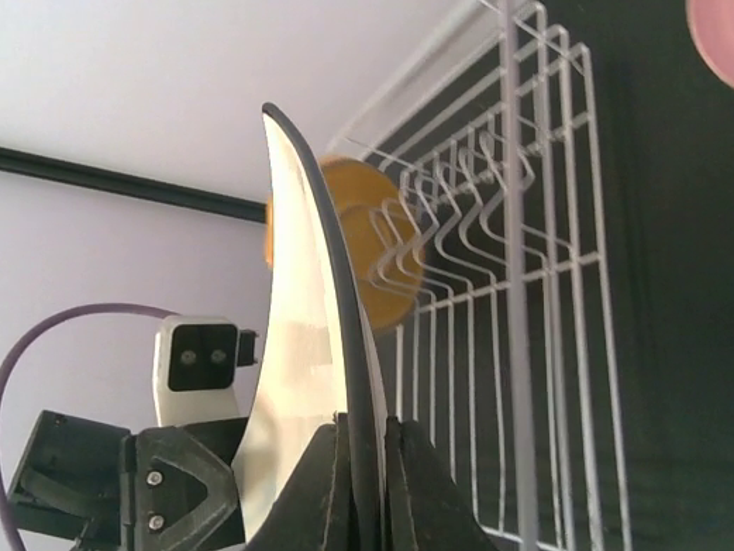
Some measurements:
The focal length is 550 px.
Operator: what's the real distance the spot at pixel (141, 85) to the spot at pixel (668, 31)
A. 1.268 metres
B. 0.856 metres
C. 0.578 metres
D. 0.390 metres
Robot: C
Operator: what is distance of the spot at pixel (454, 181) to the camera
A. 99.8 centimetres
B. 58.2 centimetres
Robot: B
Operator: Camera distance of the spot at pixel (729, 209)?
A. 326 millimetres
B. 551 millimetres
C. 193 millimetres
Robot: A
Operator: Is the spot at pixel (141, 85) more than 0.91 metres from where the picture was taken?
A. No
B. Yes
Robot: A
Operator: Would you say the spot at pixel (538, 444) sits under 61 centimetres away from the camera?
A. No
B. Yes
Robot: B
